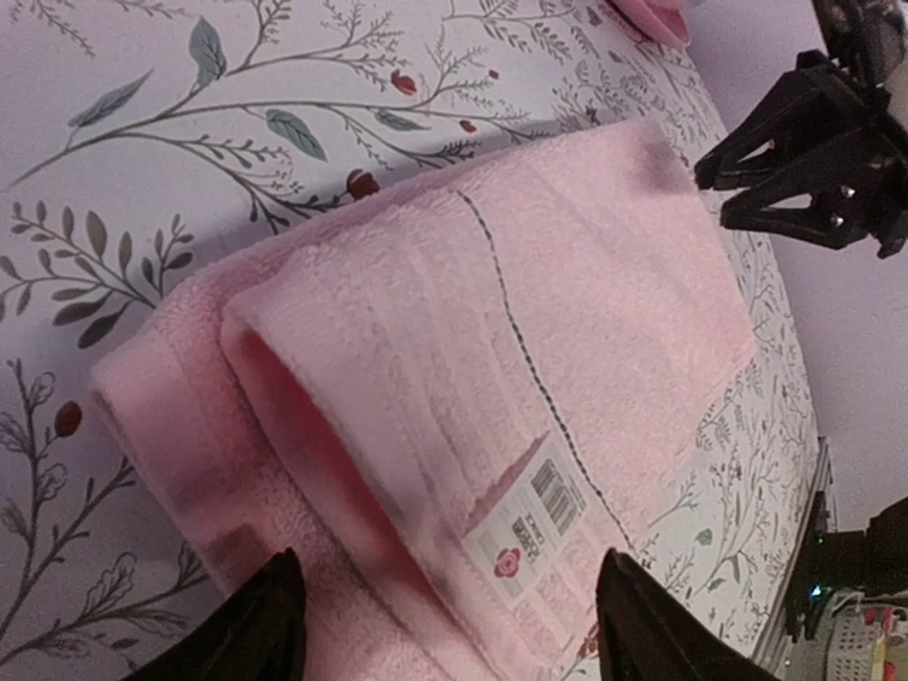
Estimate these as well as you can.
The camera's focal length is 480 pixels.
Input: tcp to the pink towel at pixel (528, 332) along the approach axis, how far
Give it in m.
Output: Estimated 0.067 metres.
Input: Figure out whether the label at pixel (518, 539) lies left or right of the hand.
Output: Right.
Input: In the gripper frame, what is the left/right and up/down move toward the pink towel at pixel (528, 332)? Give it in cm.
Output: It's 2.3 centimetres right and 2.6 centimetres up.
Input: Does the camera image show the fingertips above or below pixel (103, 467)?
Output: In the camera image, the fingertips are below pixel (103, 467).
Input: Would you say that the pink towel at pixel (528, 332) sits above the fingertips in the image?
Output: Yes.
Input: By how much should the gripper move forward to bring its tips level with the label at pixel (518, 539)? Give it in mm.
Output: Approximately 25 millimetres.
